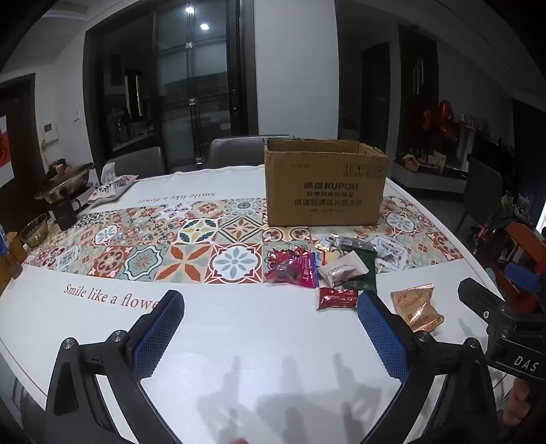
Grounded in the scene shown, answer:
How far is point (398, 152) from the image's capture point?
2171mm

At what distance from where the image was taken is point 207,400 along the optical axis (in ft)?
0.525

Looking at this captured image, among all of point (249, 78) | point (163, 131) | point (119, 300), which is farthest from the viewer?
point (163, 131)

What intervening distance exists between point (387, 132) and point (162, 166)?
2754 mm

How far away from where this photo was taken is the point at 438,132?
181.6 centimetres

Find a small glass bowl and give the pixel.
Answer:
(34, 230)

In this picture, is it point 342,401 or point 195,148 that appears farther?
point 195,148

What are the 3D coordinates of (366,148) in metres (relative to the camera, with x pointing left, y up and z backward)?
(-0.221, 0.193, -0.420)

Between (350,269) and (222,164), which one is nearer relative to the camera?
(350,269)

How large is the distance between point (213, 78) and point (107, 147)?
1233 millimetres

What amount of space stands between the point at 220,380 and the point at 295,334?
10.3 centimetres

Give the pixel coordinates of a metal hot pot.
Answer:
(65, 186)

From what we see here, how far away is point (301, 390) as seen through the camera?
6.71 inches

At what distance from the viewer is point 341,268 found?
0.903 feet

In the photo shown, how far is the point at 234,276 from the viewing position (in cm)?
31.1

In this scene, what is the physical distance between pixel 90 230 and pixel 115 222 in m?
0.094

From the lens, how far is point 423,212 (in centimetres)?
46.0

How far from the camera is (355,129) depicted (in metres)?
3.139

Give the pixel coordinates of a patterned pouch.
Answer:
(114, 188)

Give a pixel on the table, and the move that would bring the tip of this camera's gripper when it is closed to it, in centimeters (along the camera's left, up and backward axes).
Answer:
(239, 342), offset (3.7, -9.5, -9.2)

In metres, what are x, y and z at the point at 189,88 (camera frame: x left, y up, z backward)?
(0.624, 1.103, -1.254)
